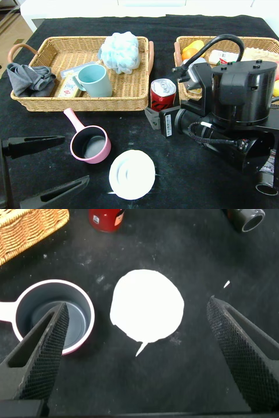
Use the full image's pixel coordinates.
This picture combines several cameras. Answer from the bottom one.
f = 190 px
What's the distance from my viewpoint to the round white ridged disc located at (147,305)? -> 26.2 cm.
Where along the depth axis is the small pink pot located at (77,320), counting from the camera? -> 25.7 cm.
How far back from the lens is pixel (10,275)? -> 24.7 cm.
Compute the depth of pixel (187,372) in camera coordinates. -> 28.4 cm.
how far away is pixel (7,306) from the camera in this shot -> 18.7 cm.
Which is farther from the spot the photo was taken from, pixel (252,299) or pixel (91,292)? -> Pixel (252,299).
Tell me the distance between the camera and pixel (195,234). -> 38.1 cm.
